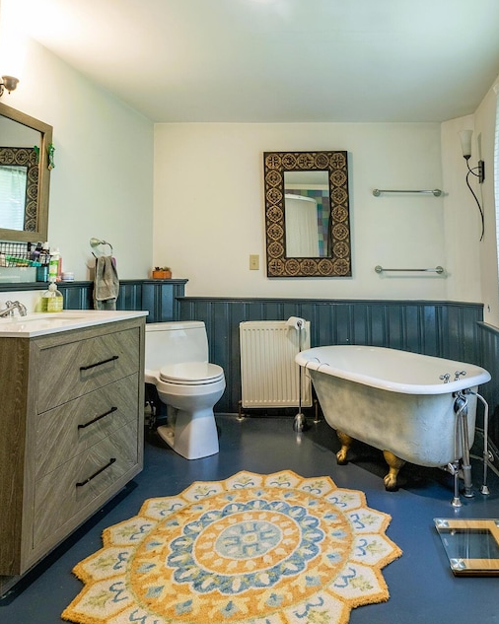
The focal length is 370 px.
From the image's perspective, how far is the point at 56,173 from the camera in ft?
6.99

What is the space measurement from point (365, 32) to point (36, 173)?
1.89m

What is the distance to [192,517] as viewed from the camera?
168 centimetres

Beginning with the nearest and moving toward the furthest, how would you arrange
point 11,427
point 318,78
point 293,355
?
point 11,427 < point 318,78 < point 293,355

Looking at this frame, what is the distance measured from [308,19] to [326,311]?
192 cm

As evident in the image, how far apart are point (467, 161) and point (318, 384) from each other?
2.07m

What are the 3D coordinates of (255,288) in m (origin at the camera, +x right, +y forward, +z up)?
(0.05, 3.11, 0.20)

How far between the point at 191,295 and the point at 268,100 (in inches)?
62.9

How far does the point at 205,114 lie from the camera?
2.94 m

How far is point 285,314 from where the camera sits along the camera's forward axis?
3073mm

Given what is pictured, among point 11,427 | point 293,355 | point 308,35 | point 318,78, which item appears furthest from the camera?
point 293,355

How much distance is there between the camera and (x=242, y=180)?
3.11 m

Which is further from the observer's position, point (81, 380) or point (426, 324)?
point (426, 324)

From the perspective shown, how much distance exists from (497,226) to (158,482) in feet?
7.68

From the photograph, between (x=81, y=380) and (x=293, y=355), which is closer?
(x=81, y=380)

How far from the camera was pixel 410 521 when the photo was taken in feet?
5.57

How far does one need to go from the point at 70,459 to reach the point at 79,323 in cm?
54

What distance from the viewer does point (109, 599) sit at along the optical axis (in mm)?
1222

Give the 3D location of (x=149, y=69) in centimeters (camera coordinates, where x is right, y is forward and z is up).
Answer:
(-63, 227, 151)

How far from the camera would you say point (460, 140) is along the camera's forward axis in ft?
9.23

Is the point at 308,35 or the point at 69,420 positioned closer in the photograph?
the point at 69,420

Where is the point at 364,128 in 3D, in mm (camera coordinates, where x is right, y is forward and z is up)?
(945, 3091, 1520)

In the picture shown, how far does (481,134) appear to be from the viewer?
267 centimetres
